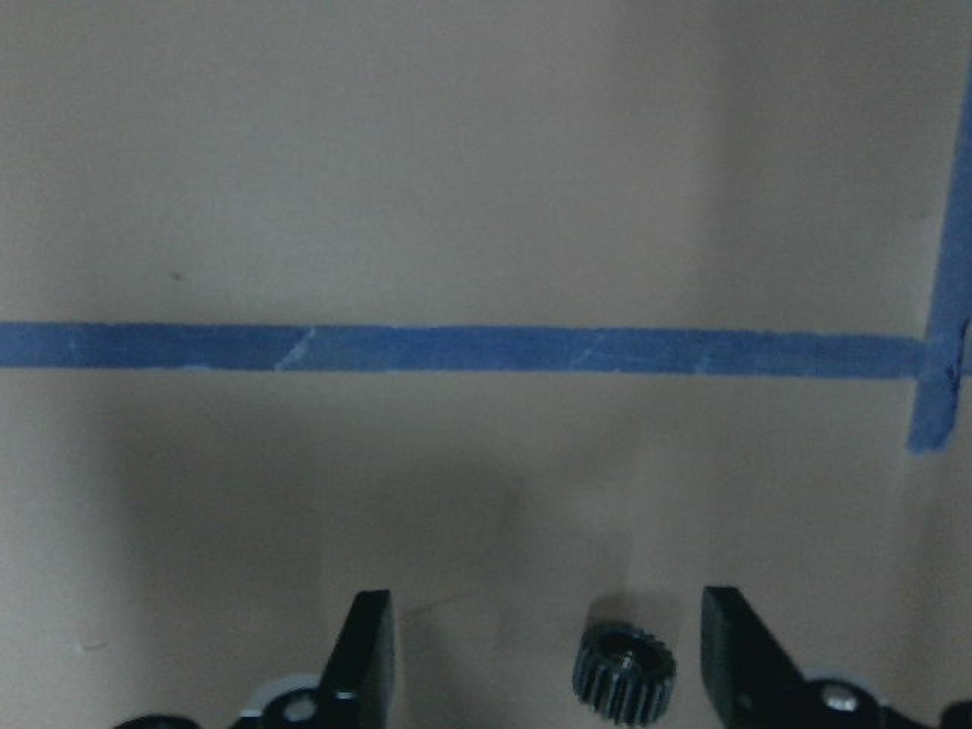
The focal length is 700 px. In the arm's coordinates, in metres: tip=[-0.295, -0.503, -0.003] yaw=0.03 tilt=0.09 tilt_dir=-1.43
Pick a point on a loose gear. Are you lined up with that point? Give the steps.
Loose gear: at (621, 676)
Going straight down, the gripper lands at: (542, 607)
Error right in the image: about 0.016 m
Error up in the image: about -0.009 m
Image right, in the arm's axes = (cos(yaw), sin(yaw)) = (cos(0.03), sin(0.03)) = (1.000, 0.030)
Image up, in the arm's axes = (-sin(yaw), cos(yaw)) = (-0.030, 1.000)
Move = error right * image right + error up * image up = 0.016 * (1.000, 0.030) + (-0.009) * (-0.030, 1.000) = (0.016, -0.009) m
Goal = tip + move = (-0.295, -0.503) + (0.016, -0.009) = (-0.279, -0.512) m
Distance to move = sqrt(0.016^2 + (-0.009)^2) = 0.018 m
Lined up (within 0.02 m)? 0.018 < 0.02, so yes
